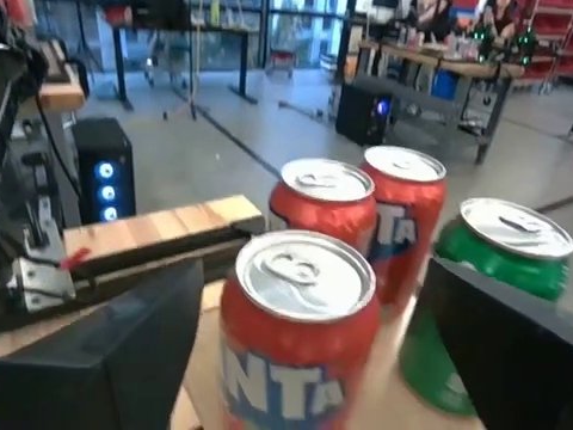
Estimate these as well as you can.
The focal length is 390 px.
From where this photo was taken, how far away is the spot at <517, 277>?
(A) 0.18 meters
(B) 0.09 meters
(C) 0.05 meters
(D) 0.02 meters
=> (A)
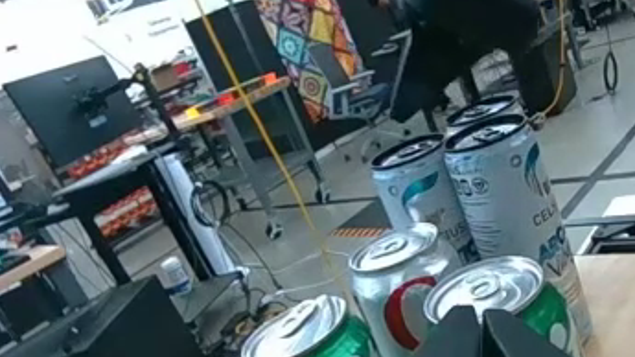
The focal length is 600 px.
From where this photo was taken, how far away is the spot at <63, 175>?
(A) 1.12 meters
(B) 2.24 meters
(C) 1.58 meters
(D) 3.16 meters
=> (D)
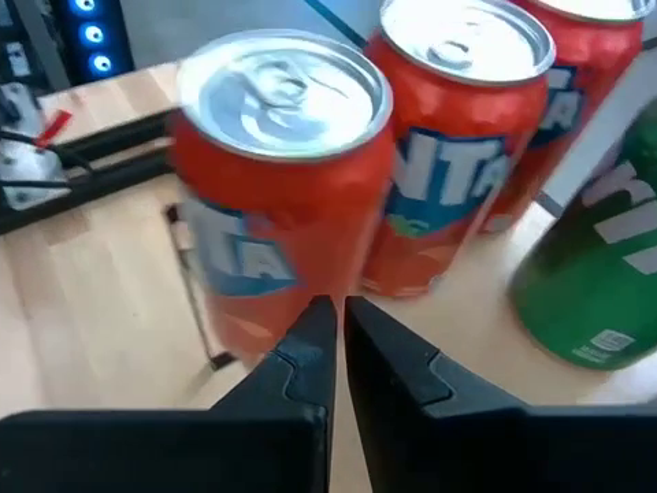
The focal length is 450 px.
From where this photo was taken, how far away is the spot at <258, 158>?
(A) 0.10 meters
(B) 0.14 meters
(C) 0.07 meters
=> (A)
